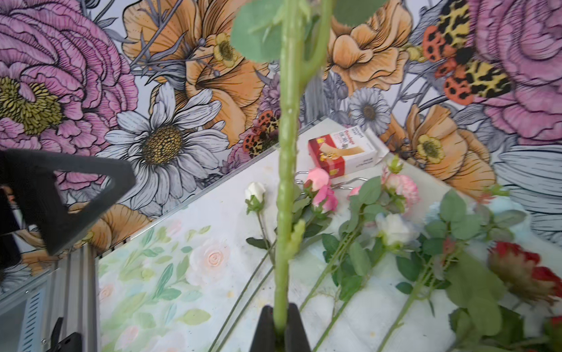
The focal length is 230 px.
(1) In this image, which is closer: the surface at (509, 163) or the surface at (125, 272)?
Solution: the surface at (509, 163)
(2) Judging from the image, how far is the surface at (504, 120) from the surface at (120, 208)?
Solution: 77.2 cm
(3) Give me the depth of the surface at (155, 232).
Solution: 52.1 cm
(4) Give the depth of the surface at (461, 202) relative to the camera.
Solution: 35.8 cm
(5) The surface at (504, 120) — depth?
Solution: 35.9 cm
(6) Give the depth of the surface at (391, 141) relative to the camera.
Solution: 56.6 cm
